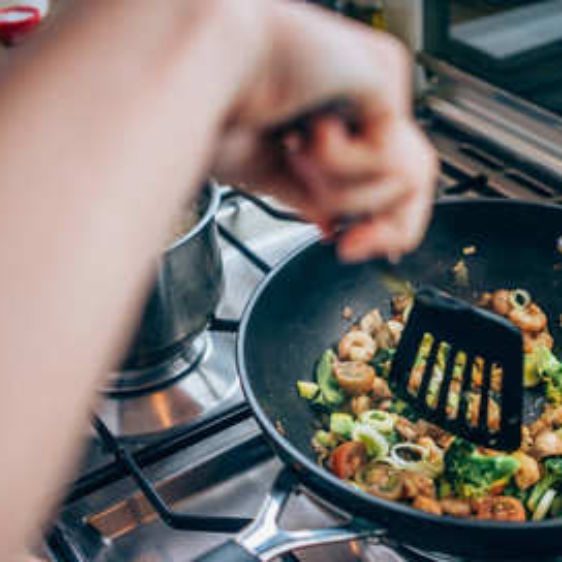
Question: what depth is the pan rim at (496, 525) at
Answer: around 20.2 inches

